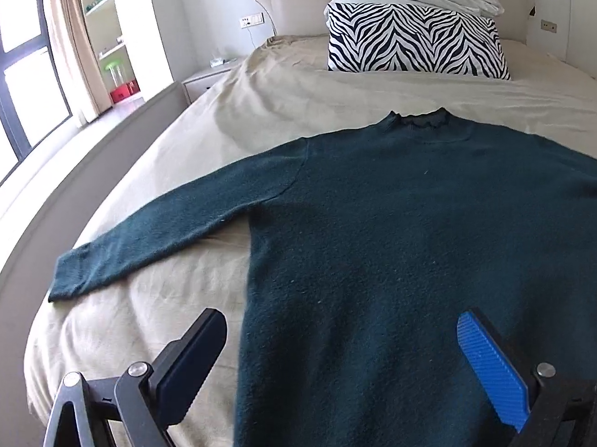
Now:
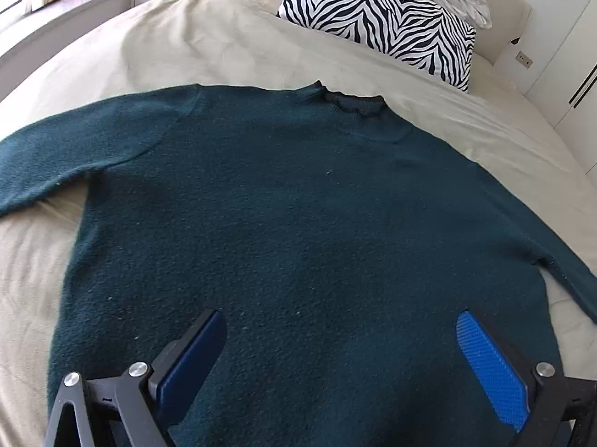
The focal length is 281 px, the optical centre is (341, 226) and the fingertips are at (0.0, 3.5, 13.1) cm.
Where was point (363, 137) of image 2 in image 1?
[442, 142]
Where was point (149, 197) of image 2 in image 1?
[303, 214]
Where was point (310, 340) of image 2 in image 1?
[447, 278]
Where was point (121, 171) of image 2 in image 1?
[275, 203]
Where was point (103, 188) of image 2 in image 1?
[264, 216]
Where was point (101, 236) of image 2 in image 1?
[273, 245]
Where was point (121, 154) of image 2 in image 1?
[268, 193]
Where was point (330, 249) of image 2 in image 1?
[444, 219]
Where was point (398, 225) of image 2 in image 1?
[488, 193]
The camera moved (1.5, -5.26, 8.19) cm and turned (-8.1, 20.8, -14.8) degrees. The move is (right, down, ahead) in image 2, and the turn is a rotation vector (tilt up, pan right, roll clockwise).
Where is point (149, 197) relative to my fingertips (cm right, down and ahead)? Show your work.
Same point in image 1: (303, 214)
Lens distortion: too large to triangulate
Estimated depth ≈ 17.6 cm
Right of the camera ≈ -14.5 cm
Down from the camera ≈ -2.2 cm
Offset = (right, down, depth) - fingertips = (-14.5, -2.2, 17.6) - (0.0, 3.5, 13.1) = (-14.5, -5.7, 4.5) cm
Between the fingers? no
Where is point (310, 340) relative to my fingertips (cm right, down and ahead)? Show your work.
Same point in image 1: (447, 278)
Lens distortion: small
Without the rotation = (447, 278) rotated by (8.1, -20.8, 14.8) degrees = (330, 247)
Parallax in y = 247 - 340 = -93 px
Pixels from centre = 247 - 226 = 21 px
Depth = (focal length * move down - pixels from centre * move ahead) / parallax = (281 * (-5.26) - 21 * 8.19) / (-93) = (-1478.06 - 171.99) / (-93) = -1650.05 / (-93) = 17.7 cm
Right of the camera ≈ -2.1 cm
Down from the camera ≈ 7.7 cm
Offset = (right, down, depth) - fingertips = (-2.1, 7.7, 17.7) - (0.0, 3.5, 13.1) = (-2.1, 4.2, 4.6) cm
Between the fingers? no
